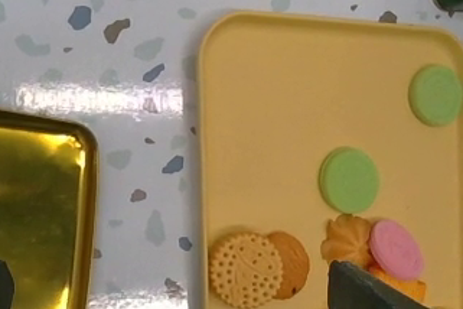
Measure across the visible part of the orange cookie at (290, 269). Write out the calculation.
Physical size ≈ 4.0 cm
Opposite edges: (286, 233), (294, 293)
Size in the image = √((294 - 286)² + (293 - 233)²) = 61 px
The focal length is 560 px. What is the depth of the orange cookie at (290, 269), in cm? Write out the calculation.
Distance from the camera = focal length · physical size / size in the image = 560 · 4.0 / 61 = 36.7 cm
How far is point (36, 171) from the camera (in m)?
0.32
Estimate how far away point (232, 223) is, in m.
0.36
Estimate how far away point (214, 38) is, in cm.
35.6
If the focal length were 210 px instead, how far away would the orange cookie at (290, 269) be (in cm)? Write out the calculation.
Distance from the camera = focal length · physical size / size in the image = 210 · 4.0 / 61 = 13.8 cm
